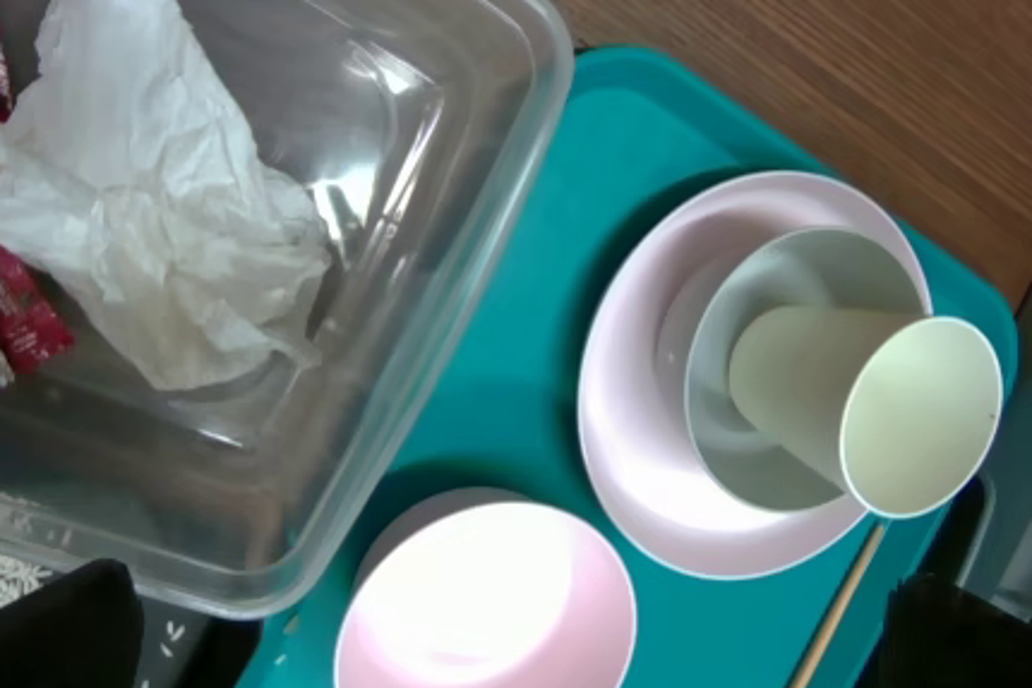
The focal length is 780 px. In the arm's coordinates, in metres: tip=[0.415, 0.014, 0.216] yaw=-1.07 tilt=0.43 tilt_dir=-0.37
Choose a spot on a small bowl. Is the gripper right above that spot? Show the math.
Small bowl: pixel (490, 622)
Spot straight below the gripper: (324, 316)
Gap right in the image ≈ 0.065 m
Gap up in the image ≈ -0.136 m
Image right, in the arm's axes = (cos(yaw), sin(yaw)) = (cos(-1.07), sin(-1.07)) = (0.480, -0.877)
Image up, in the arm's axes = (-sin(yaw), cos(yaw)) = (0.877, 0.480)
Move = gap right · image right + gap up · image up = 0.065 · (0.480, -0.877) + (-0.136) · (0.877, 0.480) = (-0.088, -0.122) m
Target = tip + move = (0.415, 0.014) + (-0.088, -0.122) = (0.327, -0.108) m
Length of the move = √((-0.088)² + (-0.122)²) = 0.150 m
Lined up (within 0.02 m)? 0.150 ≥ 0.02, so no
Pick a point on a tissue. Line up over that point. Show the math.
Tissue: pixel (116, 183)
Spot straight below the gripper: (324, 316)
Gap right in the image ≈ -0.064 m
Gap up in the image ≈ 0.050 m
Image right, in the arm's axes = (cos(yaw), sin(yaw)) = (cos(-1.07), sin(-1.07)) = (0.480, -0.877)
Image up, in the arm's axes = (-sin(yaw), cos(yaw)) = (0.877, 0.480)
Move = gap right · image right + gap up · image up = -0.064 · (0.480, -0.877) + 0.050 · (0.877, 0.480) = (0.013, 0.080) m
Target = tip + move = (0.415, 0.014) + (0.013, 0.080) = (0.428, 0.094) m
Length of the move = √(0.013² + 0.080²) = 0.081 m
Lined up before moving (within 0.02 m)? 0.081 ≥ 0.02, so no
